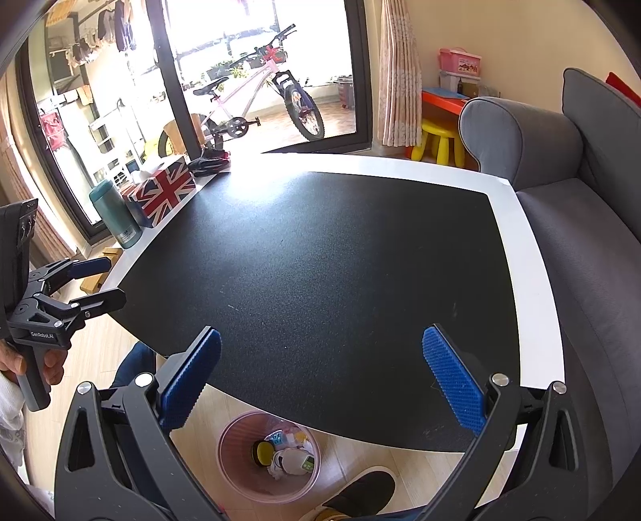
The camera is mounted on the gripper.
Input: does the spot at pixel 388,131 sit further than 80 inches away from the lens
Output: No
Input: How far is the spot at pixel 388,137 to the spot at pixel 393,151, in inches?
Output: 6.3 inches
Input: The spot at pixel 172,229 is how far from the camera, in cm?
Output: 44.3 centimetres
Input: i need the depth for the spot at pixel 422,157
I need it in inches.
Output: 53.1 inches
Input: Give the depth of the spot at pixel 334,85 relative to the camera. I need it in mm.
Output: 2184 millimetres
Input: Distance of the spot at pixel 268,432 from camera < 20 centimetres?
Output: No
